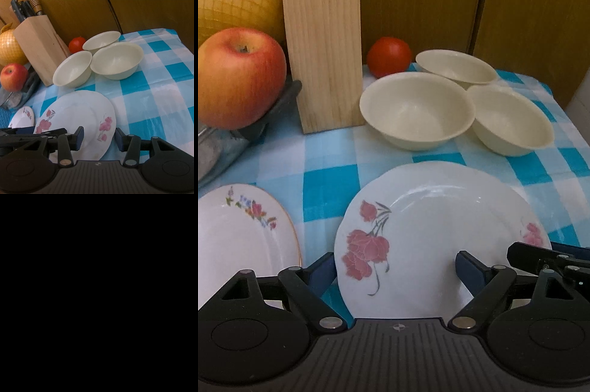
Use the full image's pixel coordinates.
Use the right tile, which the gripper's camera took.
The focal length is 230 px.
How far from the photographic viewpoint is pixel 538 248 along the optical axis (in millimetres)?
122

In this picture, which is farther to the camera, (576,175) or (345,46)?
(576,175)

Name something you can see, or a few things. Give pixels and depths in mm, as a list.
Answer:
- small floral plate (227, 241): 168 mm
- apple (236, 77): 100 mm
- large white plate (445, 229): 184 mm

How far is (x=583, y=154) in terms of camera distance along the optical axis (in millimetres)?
265

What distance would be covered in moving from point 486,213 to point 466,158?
7.5cm

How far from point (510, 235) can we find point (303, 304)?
16.6cm

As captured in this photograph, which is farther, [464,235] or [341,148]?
[341,148]

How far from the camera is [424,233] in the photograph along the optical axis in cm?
18.2

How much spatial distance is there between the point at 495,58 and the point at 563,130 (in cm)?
19.0

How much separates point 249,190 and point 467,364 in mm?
218

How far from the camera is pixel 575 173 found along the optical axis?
0.241 m

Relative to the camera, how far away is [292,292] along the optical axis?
0.247ft

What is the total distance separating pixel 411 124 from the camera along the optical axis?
0.249m

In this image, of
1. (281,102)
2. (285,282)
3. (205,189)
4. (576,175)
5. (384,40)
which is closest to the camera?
(285,282)

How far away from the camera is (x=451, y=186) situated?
200 millimetres

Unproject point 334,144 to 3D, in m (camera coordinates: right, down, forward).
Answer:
(-0.064, -0.056, 0.236)

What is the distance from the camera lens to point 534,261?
123 mm

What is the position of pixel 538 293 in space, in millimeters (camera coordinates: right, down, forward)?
(54, 36, 66)
